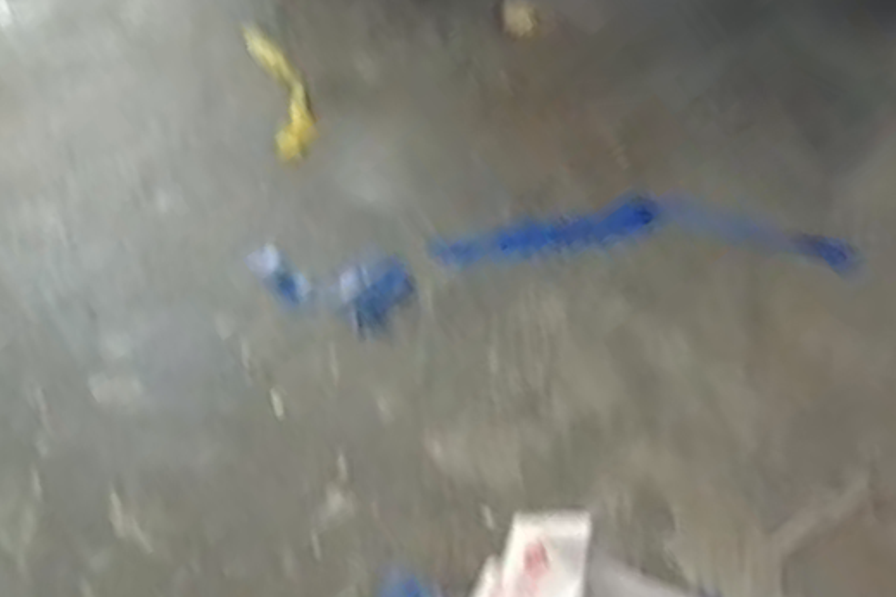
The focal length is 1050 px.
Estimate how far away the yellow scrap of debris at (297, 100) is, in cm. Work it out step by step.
Edge pixels: (255, 26), (294, 161)
True size ≈ 13.4 cm
Apparent size = sqrt((294 - 255)^2 + (161 - 26)^2) = 141 px
Distance from the camera = focal length * true size / apparent size = 1050 * 13.4 / 141 = 99.8 cm
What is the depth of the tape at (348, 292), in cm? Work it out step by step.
Edge pixels: (248, 267), (415, 282)
True size ≈ 13.6 cm
Apparent size = sqrt((415 - 248)^2 + (282 - 267)^2) = 168 px
Distance from the camera = focal length * true size / apparent size = 1050 * 13.6 / 168 = 85.0 cm
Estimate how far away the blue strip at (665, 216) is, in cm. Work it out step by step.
Edge pixels: (430, 248), (858, 254)
True size ≈ 37.5 cm
Apparent size = sqrt((858 - 430)^2 + (254 - 248)^2) = 428 px
Distance from the camera = focal length * true size / apparent size = 1050 * 37.5 / 428 = 92.0 cm
